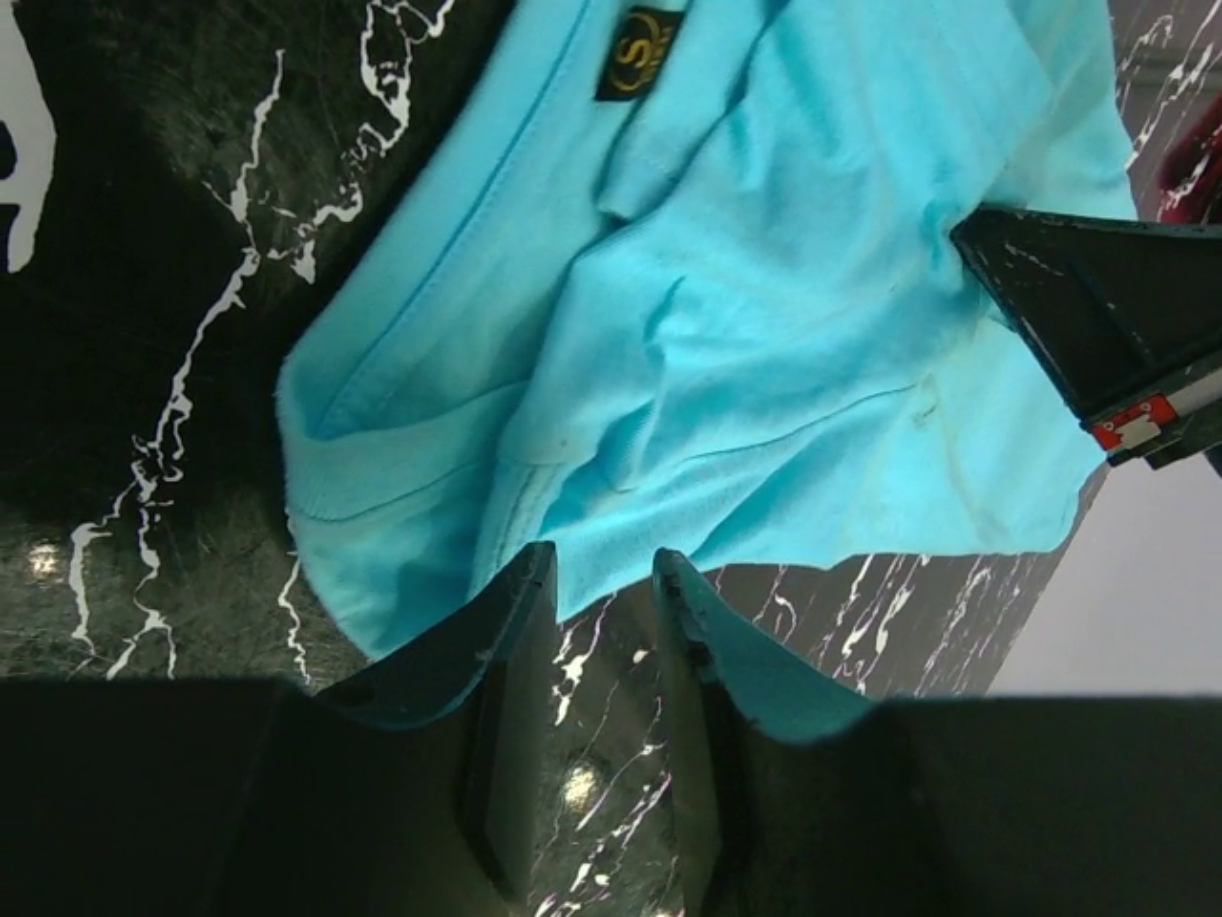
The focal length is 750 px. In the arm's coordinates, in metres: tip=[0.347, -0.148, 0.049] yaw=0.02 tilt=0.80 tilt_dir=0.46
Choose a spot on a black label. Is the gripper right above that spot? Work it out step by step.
Black label: at (642, 42)
Going straight down, the gripper lands at: (517, 500)
Gap right in the picture ≈ 0.039 m
Gap up in the picture ≈ 0.089 m
Picture right, in the arm's axes = (cos(yaw), sin(yaw)) = (cos(0.02), sin(0.02)) = (1.000, 0.020)
Picture up, in the arm's axes = (-sin(yaw), cos(yaw)) = (-0.020, 1.000)
Move = gap right * picture right + gap up * picture up = 0.039 * (1.000, 0.020) + 0.089 * (-0.020, 1.000) = (0.037, 0.090) m
Target = tip + move = (0.347, -0.148) + (0.037, 0.090) = (0.384, -0.058) m
Length of the move = sqrt(0.037^2 + 0.090^2) = 0.097 m
Lined up (within 0.02 m)? 0.097 >= 0.02, so no
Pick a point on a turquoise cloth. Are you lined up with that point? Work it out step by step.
Turquoise cloth: at (684, 319)
Going straight down, the gripper lands at: (517, 500)
Gap right in the picture ≈ 0.051 m
Gap up in the picture ≈ 0.030 m
Picture right, in the arm's axes = (cos(yaw), sin(yaw)) = (cos(0.02), sin(0.02)) = (1.000, 0.020)
Picture up, in the arm's axes = (-sin(yaw), cos(yaw)) = (-0.020, 1.000)
Move = gap right * picture right + gap up * picture up = 0.051 * (1.000, 0.020) + 0.030 * (-0.020, 1.000) = (0.050, 0.031) m
Target = tip + move = (0.347, -0.148) + (0.050, 0.031) = (0.397, -0.117) m
Length of the move = sqrt(0.050^2 + 0.031^2) = 0.059 m
Lined up (within 0.02 m)? 0.059 >= 0.02, so no
